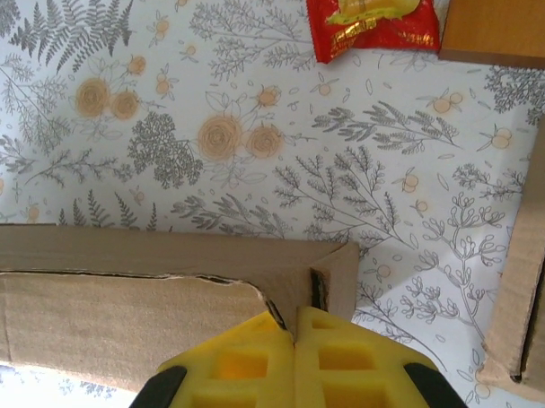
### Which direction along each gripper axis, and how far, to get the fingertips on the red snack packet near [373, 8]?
right by 2.4in, up by 3.4in and forward by 8.6in

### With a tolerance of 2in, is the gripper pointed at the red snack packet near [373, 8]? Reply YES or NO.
NO

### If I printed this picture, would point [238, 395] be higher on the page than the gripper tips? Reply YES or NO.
NO

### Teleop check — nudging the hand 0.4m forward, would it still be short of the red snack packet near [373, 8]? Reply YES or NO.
NO

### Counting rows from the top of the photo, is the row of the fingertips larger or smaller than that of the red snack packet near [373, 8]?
larger

